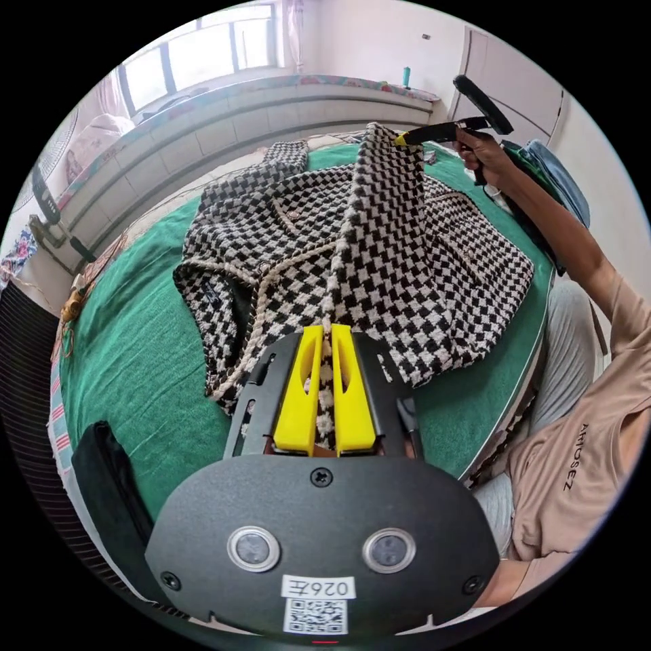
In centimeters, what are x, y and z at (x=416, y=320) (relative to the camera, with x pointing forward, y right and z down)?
(21.1, 10.1, -1.2)

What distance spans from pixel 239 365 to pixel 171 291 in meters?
0.21

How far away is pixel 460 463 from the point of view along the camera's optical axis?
173 millimetres

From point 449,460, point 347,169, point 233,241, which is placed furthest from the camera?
point 347,169

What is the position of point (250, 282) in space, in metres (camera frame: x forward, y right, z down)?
(0.233, -0.104, -0.063)

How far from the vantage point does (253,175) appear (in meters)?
0.28

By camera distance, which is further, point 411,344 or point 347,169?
point 347,169

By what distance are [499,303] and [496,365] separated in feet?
0.36

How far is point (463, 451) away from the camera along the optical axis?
0.18 meters

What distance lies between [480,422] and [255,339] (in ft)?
1.02

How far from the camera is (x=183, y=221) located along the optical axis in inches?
12.05

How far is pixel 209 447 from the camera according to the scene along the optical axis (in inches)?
6.88

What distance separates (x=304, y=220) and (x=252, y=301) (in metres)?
0.18

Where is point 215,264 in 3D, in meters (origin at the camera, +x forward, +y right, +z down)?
(0.244, -0.171, -0.099)

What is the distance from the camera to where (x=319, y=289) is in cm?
23.3

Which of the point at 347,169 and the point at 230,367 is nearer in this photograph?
the point at 230,367

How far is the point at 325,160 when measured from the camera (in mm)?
395

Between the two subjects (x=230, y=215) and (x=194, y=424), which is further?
(x=230, y=215)

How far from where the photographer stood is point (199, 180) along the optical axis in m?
0.41

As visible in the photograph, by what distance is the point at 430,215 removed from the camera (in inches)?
11.95

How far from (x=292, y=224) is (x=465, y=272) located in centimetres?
31.0

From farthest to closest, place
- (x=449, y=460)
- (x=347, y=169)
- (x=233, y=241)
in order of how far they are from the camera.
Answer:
(x=347, y=169) > (x=233, y=241) > (x=449, y=460)

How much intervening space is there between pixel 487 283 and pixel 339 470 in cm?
36.9
